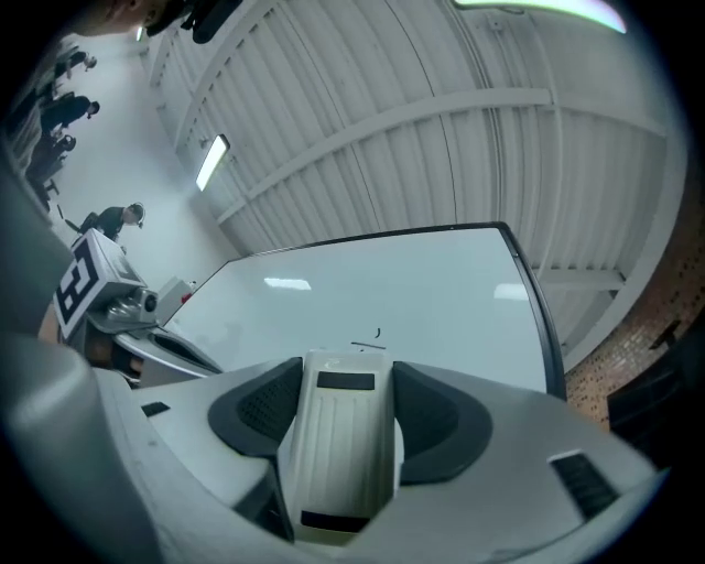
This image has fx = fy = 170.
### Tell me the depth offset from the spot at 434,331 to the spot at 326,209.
The spot at 326,209 sits 1.521 m further back.

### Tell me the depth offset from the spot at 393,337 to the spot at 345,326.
The spot at 345,326 sits 0.034 m further back.

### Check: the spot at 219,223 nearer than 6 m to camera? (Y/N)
Y.

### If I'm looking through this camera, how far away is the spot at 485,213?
Maybe 1.050 m.

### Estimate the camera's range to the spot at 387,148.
It's roughly 1.039 m from the lens.

